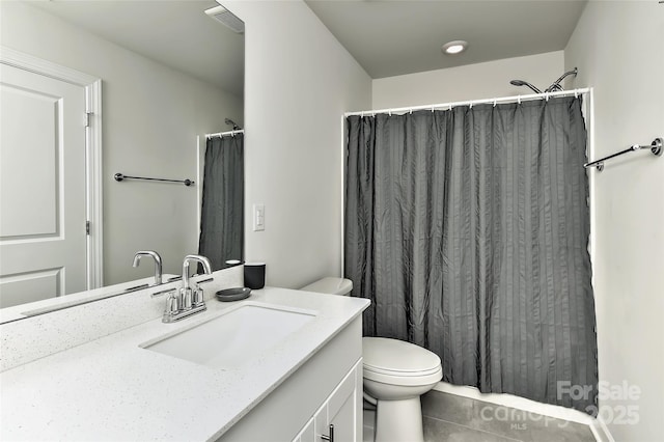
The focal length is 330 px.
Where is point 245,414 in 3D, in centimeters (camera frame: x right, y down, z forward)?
(-16, 35, 60)

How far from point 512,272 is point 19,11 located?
2292 mm

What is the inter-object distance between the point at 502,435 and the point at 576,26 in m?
2.50

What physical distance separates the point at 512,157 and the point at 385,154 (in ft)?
2.57

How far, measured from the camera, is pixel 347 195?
2.42 metres

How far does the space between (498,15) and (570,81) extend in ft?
2.55

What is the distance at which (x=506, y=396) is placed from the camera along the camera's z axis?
6.58 ft

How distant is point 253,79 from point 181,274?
0.92 meters

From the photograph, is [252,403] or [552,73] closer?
[252,403]

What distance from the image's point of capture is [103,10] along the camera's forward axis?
3.06 ft

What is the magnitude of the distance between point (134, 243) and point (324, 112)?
1.49 m

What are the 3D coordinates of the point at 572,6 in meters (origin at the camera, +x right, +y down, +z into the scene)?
(1.39, -1.24, 1.91)

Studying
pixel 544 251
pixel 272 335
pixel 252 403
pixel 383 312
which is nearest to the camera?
pixel 252 403

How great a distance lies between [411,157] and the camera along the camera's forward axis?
2232mm

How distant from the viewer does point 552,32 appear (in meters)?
2.22

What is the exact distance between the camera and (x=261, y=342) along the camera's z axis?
114cm

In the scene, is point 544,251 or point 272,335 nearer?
point 272,335

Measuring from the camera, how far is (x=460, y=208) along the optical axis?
208 cm

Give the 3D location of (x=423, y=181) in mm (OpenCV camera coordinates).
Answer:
(605, -263, 2180)

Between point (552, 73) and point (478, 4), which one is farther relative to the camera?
point (552, 73)

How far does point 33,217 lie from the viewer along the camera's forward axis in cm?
79

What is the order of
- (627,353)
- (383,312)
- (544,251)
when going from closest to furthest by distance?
(627,353)
(544,251)
(383,312)

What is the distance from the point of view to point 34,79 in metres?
0.79
